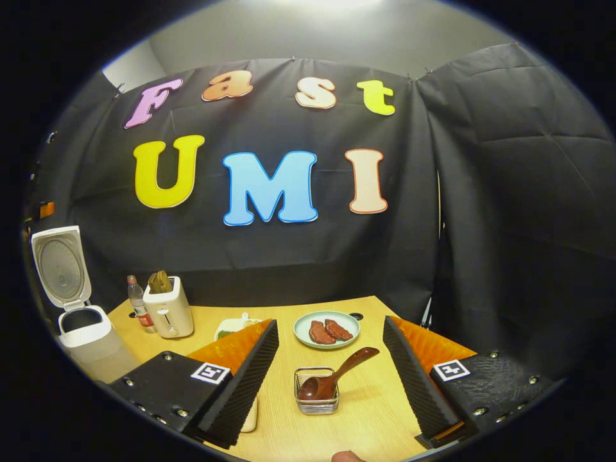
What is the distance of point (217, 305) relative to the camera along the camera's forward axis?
2.326 feet

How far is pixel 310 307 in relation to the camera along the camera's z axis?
2.369 feet

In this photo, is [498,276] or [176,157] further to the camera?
[176,157]

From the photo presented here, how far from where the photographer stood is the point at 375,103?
76.7 centimetres

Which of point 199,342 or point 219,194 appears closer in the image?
point 199,342

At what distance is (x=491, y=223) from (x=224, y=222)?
0.974m

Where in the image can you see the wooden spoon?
(334, 375)

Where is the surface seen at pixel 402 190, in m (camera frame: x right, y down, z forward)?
(0.386, -0.194, 0.781)

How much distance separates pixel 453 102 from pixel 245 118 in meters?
0.964

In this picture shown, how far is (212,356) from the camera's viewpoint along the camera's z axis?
0.082 meters

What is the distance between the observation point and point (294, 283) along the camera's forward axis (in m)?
0.750

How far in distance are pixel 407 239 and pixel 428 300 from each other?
343 millimetres

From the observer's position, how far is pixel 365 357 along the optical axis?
0.242 m

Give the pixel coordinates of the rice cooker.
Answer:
(85, 330)

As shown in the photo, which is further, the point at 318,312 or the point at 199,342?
the point at 318,312

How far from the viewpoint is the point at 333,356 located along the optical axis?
0.436 meters

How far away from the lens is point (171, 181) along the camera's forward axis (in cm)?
64.2

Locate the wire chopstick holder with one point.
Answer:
(317,408)

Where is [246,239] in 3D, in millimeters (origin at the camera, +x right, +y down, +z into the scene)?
(-223, 35, 720)

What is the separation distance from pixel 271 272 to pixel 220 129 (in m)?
0.656
